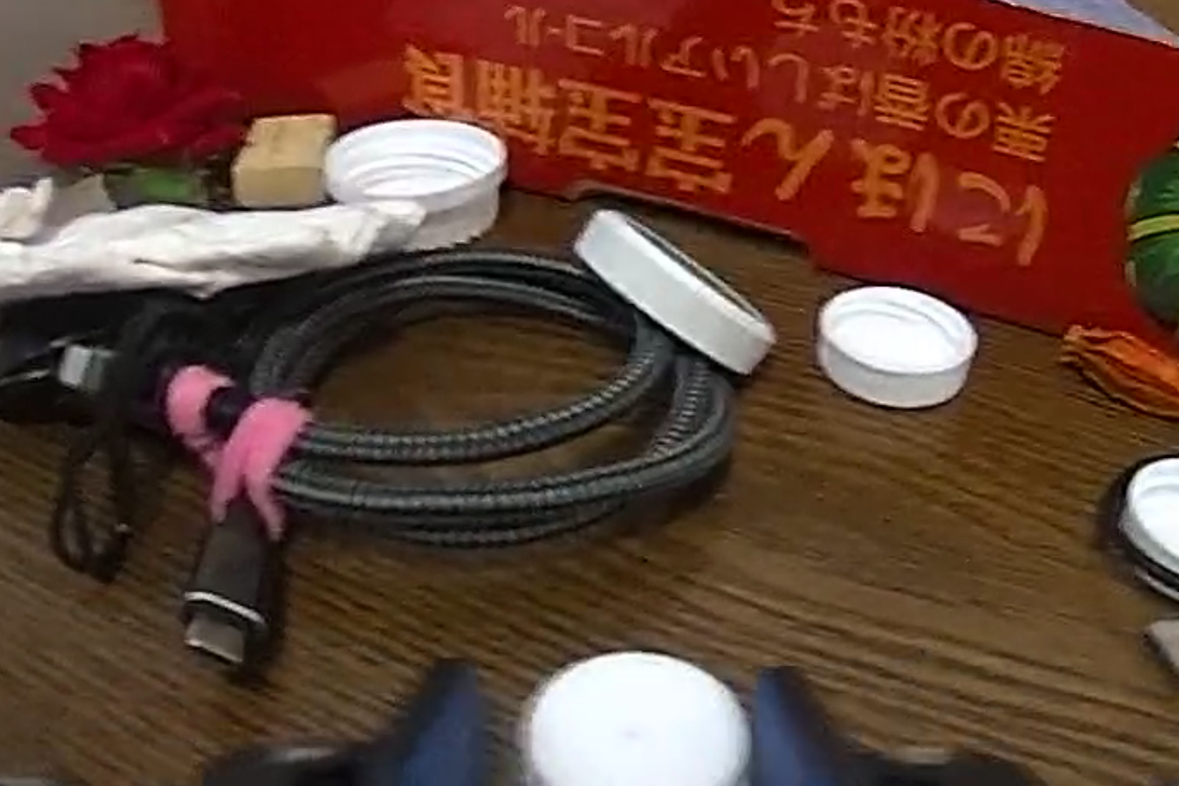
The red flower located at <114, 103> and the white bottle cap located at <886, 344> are 18.8 centimetres apart.
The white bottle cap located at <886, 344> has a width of 3.1 centimetres.
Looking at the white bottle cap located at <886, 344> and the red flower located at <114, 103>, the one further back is the red flower.
